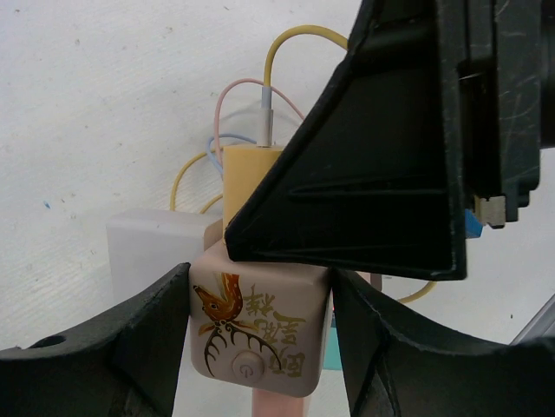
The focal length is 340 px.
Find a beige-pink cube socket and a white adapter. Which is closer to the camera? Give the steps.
Beige-pink cube socket: at (258, 323), depth ≈ 13.1 cm
White adapter: at (149, 241), depth ≈ 18.8 cm
Comparison: 13.1 < 18.8
Answer: beige-pink cube socket
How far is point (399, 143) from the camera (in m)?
0.091
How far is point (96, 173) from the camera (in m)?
0.261
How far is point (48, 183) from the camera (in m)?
0.250
